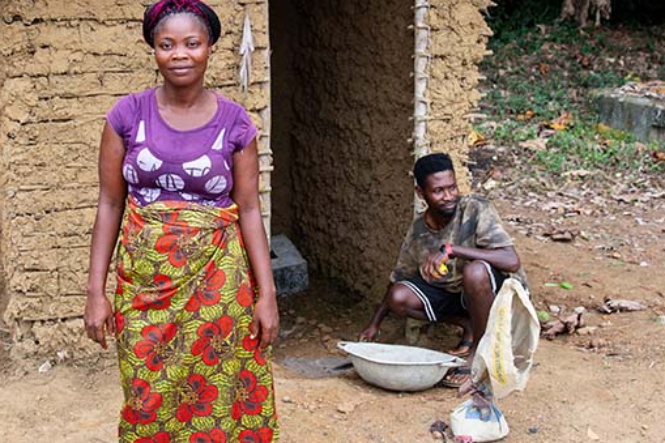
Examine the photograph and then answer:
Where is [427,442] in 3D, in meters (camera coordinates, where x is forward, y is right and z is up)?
(3.59, 0.37, -0.87)

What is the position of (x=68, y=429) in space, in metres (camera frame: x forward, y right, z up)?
(3.65, -1.07, -0.84)

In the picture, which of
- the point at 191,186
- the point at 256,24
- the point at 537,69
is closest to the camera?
the point at 191,186

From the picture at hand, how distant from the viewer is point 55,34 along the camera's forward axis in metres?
3.92

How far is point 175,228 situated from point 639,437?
223cm

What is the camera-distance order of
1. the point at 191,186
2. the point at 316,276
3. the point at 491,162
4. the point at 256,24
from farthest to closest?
1. the point at 491,162
2. the point at 316,276
3. the point at 256,24
4. the point at 191,186

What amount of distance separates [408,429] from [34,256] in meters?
1.89

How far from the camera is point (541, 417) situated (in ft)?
12.6

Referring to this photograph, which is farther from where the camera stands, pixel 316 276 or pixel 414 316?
pixel 316 276

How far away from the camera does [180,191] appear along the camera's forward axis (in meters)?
2.50

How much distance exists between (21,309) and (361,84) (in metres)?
2.59

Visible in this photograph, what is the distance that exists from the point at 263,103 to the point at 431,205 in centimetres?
102

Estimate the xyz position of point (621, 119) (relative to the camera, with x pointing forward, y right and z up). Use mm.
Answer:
(8885, 2882, 1024)

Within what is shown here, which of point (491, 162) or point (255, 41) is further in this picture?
point (491, 162)

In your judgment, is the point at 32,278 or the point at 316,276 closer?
the point at 32,278

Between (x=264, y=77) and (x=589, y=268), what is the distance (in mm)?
2771

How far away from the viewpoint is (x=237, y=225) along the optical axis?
2.61 metres

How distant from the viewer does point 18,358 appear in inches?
170

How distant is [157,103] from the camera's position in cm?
252

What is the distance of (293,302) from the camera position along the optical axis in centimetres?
614

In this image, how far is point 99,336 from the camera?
8.52 ft

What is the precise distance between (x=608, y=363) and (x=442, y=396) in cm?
94

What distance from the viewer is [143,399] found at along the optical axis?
8.42ft
